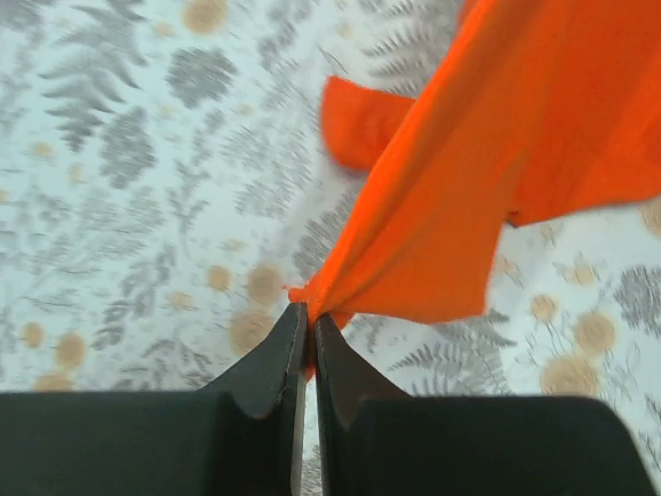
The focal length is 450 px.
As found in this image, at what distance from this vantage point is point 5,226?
1.276 feet

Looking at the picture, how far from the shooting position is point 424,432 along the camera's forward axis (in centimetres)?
3.2

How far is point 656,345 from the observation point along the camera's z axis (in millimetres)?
325

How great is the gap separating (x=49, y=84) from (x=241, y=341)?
11.83 inches

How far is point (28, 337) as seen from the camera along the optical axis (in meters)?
0.37

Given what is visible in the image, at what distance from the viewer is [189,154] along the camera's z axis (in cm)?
38.2

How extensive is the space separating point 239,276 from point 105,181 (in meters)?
0.15

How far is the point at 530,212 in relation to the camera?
33.9 cm

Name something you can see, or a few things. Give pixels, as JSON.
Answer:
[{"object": "cloth", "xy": [493, 154]}]

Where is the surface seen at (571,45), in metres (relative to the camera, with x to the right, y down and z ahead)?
(0.174, -0.147, 0.332)

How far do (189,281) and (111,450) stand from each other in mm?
351

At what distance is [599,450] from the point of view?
0.102 feet

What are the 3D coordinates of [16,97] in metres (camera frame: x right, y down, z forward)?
(-0.294, -0.141, 0.408)

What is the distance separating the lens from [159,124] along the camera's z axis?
0.39 meters

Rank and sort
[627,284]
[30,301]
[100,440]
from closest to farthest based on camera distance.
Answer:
[100,440]
[627,284]
[30,301]

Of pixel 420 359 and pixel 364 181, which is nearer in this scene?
pixel 420 359

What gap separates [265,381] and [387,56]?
0.35m

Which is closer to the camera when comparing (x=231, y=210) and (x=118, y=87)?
(x=231, y=210)
